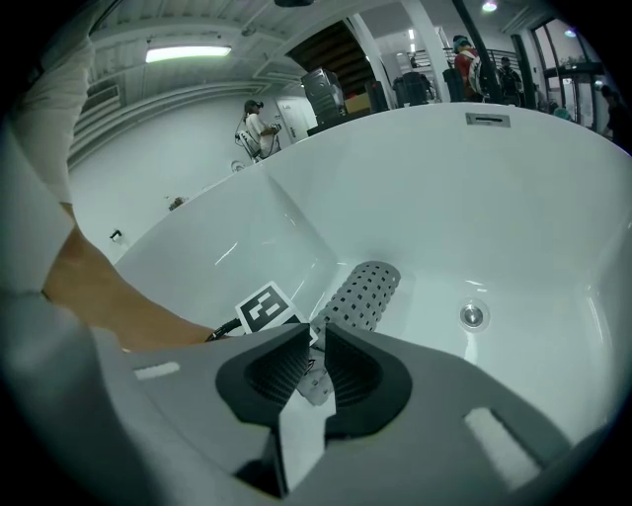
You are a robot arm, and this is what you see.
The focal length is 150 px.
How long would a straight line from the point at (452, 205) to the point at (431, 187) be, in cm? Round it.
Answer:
7 cm
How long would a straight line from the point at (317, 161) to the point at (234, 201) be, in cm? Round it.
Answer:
30 cm
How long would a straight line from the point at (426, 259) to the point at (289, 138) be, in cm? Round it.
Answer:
460 cm
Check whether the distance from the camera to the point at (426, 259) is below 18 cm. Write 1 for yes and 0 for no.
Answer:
0
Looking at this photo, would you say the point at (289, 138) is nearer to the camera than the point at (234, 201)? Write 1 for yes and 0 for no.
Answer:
0
